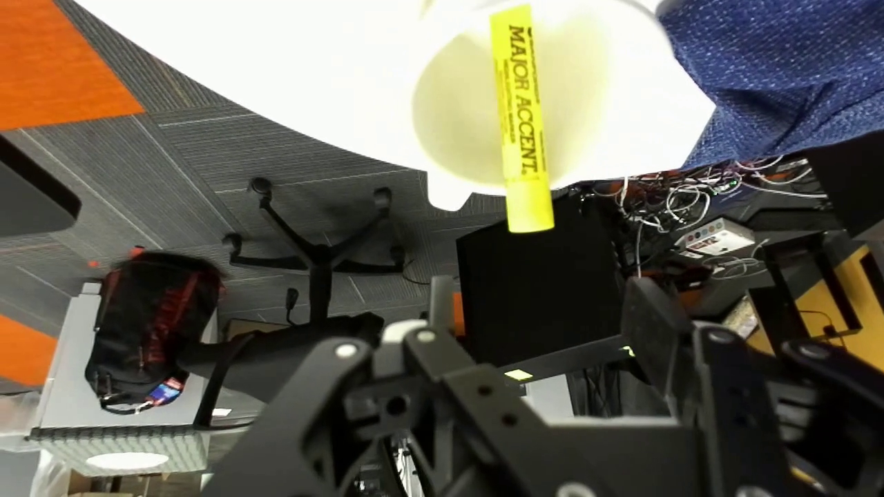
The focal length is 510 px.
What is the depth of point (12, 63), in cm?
111.1
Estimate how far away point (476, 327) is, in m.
1.70
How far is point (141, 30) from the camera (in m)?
0.23
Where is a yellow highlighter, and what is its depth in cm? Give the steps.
Pixel: (522, 117)
Opposite edges: (500, 121), (542, 117)
Span in the image = √((542 - 500)² + (121 - 117)²) = 42 px
Physical span ≈ 1.5 cm
Depth = focal length · physical span / span in the image = 510 · 1.5 / 42 = 18.2 cm
